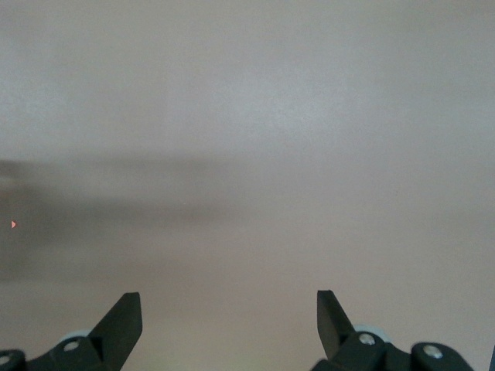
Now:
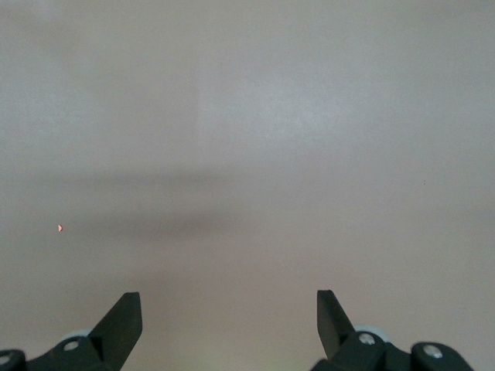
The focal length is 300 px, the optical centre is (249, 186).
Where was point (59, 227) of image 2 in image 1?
[13, 223]
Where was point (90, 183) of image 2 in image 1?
[48, 178]
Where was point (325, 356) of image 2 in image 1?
on the gripper
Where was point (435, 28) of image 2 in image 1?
[415, 35]
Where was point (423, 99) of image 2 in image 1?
[400, 108]
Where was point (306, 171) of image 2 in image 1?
[277, 176]
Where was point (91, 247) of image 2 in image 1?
[48, 246]
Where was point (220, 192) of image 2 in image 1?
[187, 193]
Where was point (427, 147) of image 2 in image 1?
[401, 157]
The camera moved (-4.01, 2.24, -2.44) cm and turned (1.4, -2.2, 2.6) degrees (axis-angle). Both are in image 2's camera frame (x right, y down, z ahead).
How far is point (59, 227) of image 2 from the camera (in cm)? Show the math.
Same point in image 1: (13, 223)
Lens distortion: small
Without the rotation = (13, 223) rotated by (-1.4, 2.2, -2.6) degrees = (32, 239)
Parallax in x = 32 - 59 = -27 px
Pixels from centre = 32 - 249 = -217 px
Depth = (focal length * move right - pixels from centre * move ahead) / parallax = (300 * (-4.01) - (-217) * (-2.44)) / (-27) = (-1203 - 529.48) / (-27) = -1732.48 / (-27) = 64.2 cm
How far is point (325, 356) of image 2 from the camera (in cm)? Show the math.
Same point in image 1: it moves with the camera, so can't triangulate
Depth: about 68.8 cm
